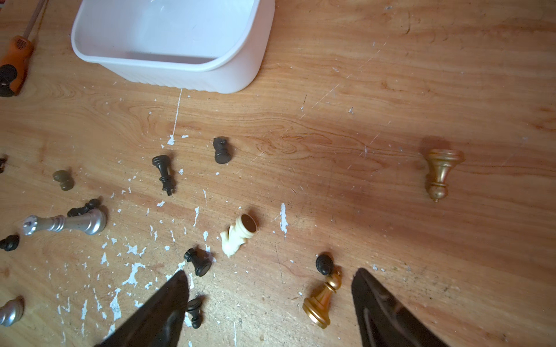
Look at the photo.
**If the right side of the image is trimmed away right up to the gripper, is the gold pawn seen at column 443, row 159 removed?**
yes

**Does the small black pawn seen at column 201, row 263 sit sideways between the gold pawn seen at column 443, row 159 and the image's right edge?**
no

